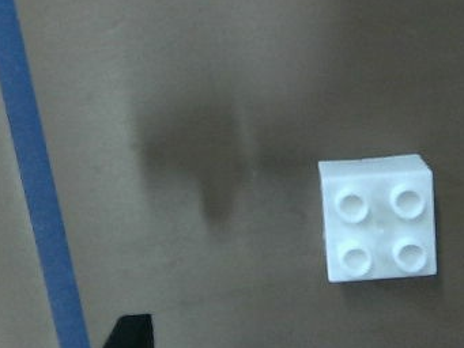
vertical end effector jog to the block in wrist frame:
0.022 m up
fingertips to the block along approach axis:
0.016 m
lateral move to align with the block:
0.010 m to the right
